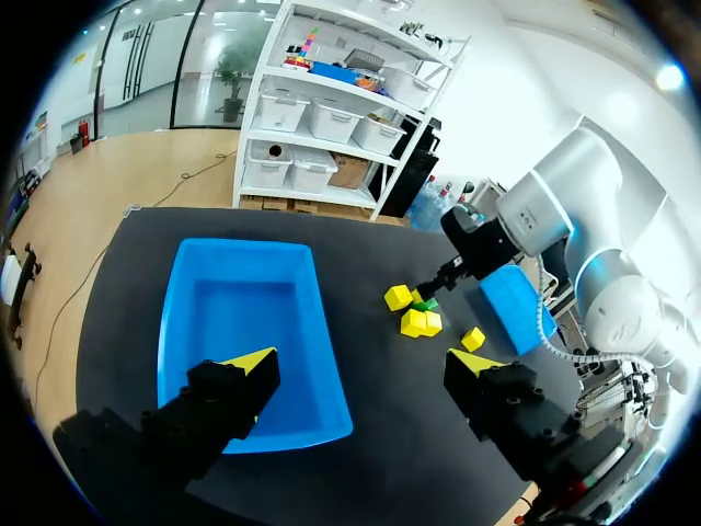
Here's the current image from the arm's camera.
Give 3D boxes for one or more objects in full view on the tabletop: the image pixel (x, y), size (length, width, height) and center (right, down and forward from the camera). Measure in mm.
- yellow cube: [413, 322]; [34, 31, 30]; [96, 97, 345] mm
- yellow cube: [434, 324]; [33, 25, 28]; [130, 105, 357] mm
- yellow cube: [397, 297]; [34, 33, 29]; [75, 61, 370] mm

